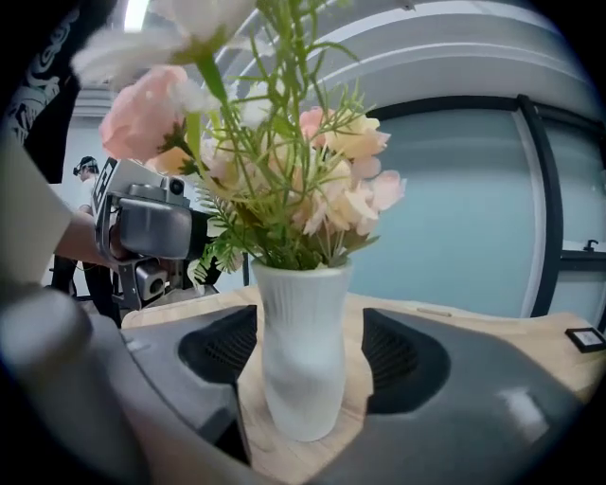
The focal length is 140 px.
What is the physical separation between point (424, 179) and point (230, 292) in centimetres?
112.8

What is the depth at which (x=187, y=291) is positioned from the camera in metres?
1.922

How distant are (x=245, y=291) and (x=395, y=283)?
82.3 centimetres

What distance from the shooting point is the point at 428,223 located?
0.634m

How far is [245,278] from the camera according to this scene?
181.6 centimetres

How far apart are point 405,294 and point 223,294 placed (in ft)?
3.129

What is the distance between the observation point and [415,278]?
0.683 metres

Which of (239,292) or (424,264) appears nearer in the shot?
(239,292)

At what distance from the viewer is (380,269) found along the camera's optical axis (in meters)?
0.822

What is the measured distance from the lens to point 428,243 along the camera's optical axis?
636 millimetres

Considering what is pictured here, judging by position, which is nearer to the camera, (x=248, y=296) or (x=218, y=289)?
(x=248, y=296)

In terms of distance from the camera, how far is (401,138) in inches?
26.55

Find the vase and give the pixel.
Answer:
(304,361)

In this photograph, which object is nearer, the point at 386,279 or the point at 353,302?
the point at 353,302

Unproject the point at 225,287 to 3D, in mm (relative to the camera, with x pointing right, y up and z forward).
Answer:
(-991, -616, 1634)

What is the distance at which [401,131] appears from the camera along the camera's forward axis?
2.181 feet

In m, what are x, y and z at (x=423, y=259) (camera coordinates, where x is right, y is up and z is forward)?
(0.660, -0.112, 0.655)

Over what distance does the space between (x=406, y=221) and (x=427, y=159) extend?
0.383 m
